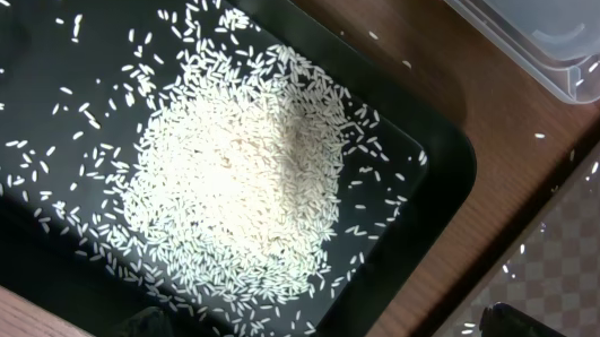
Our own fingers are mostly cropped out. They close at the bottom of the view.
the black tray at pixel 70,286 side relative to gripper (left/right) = Left
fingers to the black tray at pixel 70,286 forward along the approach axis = 3.3 inches
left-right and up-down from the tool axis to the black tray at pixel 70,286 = 5.4 inches left / 2.3 inches down
